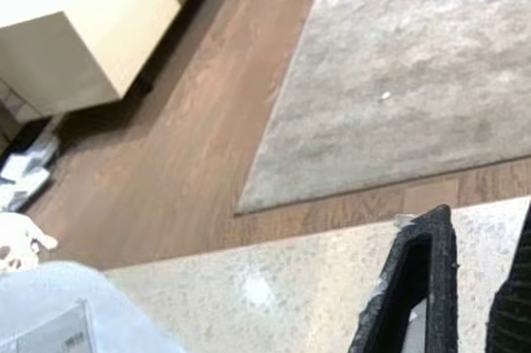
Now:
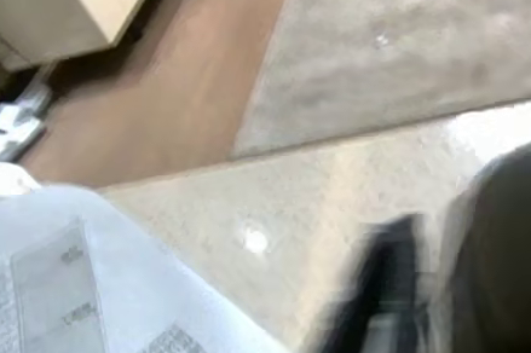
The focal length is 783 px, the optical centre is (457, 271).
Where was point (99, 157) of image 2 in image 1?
[106, 209]
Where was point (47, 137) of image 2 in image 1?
[55, 188]
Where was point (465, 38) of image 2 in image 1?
[469, 94]
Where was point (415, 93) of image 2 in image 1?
[419, 149]
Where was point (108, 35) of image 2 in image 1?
[117, 89]
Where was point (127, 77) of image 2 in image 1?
[136, 129]
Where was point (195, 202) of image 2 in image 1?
[199, 289]
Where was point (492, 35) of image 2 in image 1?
[496, 92]
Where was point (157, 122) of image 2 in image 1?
[164, 174]
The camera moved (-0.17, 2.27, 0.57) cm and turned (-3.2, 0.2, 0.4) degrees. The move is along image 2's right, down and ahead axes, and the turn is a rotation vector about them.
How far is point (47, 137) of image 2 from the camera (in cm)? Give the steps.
Match in image 1: (55, 188)
Lens distortion: small
Corrected for the turn = (55, 188) rotated by (3.2, -0.2, -0.4) degrees = (48, 146)
Disparity in y = 146 - 137 = 9 px, too small to triangulate
Depth by eye ≈ 222.4 cm
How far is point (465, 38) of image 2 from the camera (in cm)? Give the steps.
Match in image 1: (469, 94)
Lens distortion: small
Corrected for the turn = (469, 94) rotated by (3.2, -0.2, -0.4) degrees = (465, 47)
Disparity in y = 47 - 38 = 9 px, too small to triangulate
Depth by eye ≈ 190.3 cm
